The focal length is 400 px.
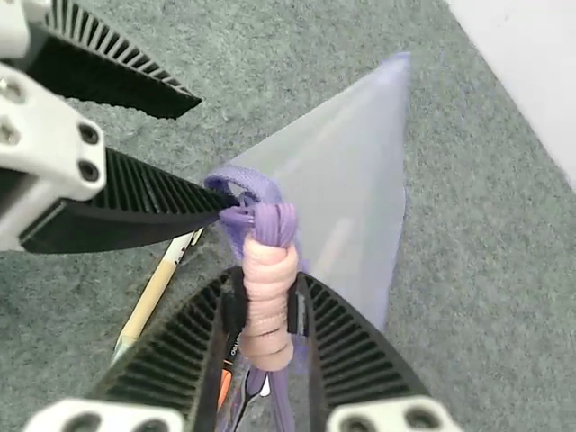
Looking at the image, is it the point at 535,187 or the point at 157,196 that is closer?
the point at 157,196

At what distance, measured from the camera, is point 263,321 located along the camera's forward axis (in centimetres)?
11.4

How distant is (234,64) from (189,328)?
28.0cm

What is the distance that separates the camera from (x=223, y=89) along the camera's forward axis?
1.060 feet

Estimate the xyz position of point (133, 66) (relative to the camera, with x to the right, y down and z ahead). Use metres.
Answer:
(-0.052, -0.047, 0.129)

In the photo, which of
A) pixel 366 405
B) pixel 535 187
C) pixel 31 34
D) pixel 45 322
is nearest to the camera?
pixel 366 405

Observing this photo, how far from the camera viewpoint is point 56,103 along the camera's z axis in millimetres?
87

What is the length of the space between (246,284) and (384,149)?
0.274 meters

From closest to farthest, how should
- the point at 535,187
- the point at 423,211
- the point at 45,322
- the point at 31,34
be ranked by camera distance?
1. the point at 31,34
2. the point at 45,322
3. the point at 423,211
4. the point at 535,187

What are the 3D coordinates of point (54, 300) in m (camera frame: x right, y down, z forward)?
(-0.149, 0.051, 0.250)

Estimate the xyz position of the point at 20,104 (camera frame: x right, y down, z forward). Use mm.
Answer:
(-54, -22, 80)

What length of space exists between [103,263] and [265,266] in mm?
197

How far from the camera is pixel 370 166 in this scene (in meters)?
0.347

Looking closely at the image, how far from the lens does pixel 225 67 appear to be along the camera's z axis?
0.328 m

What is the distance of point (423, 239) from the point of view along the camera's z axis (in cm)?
35.3

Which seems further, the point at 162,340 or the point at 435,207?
the point at 435,207

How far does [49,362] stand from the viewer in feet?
0.793

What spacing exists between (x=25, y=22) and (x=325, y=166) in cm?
25.6

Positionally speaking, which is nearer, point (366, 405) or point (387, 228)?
point (366, 405)

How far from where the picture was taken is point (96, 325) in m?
0.255

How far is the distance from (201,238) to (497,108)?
0.335m

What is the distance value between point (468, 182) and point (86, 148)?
14.30 inches

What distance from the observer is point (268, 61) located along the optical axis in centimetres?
34.4
